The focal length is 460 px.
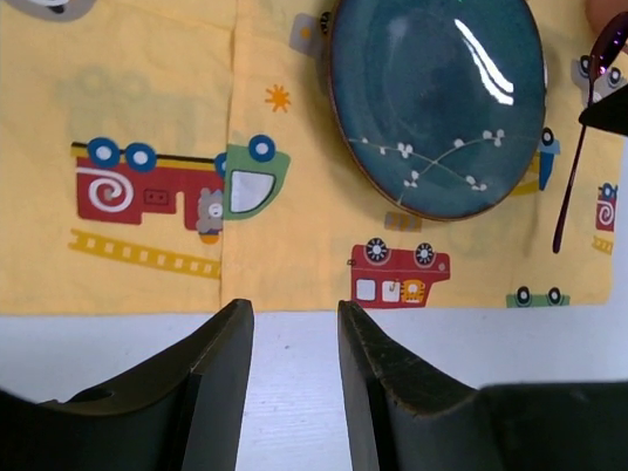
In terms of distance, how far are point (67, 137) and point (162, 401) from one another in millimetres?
248

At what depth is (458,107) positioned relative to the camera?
385 mm

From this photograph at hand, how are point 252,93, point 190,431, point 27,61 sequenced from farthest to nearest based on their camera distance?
point 252,93 → point 27,61 → point 190,431

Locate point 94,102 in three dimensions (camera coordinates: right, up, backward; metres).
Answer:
(-0.130, 0.079, -0.272)

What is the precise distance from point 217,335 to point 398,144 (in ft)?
0.926

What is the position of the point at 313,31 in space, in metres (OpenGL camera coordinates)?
(0.000, 0.144, -0.330)

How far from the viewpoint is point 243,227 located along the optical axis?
315mm

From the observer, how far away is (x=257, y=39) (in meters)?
0.312

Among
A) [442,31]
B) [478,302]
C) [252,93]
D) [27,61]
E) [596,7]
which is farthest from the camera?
[596,7]

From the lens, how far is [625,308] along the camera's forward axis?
51.9cm

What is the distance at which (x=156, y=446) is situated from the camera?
60mm

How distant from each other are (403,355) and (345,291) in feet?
0.850

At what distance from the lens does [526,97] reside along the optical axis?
0.397m

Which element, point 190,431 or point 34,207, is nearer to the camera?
point 190,431

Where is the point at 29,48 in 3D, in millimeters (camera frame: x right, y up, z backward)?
(-159, 104, -257)

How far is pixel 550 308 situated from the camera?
1.512 ft

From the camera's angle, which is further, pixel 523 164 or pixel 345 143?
pixel 523 164

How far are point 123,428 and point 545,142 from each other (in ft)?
1.562

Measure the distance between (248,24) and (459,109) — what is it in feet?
0.605

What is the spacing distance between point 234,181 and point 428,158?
0.159 metres

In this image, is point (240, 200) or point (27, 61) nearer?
point (27, 61)

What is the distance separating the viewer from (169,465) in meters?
0.065

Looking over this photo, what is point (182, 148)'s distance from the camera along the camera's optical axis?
29.5 centimetres
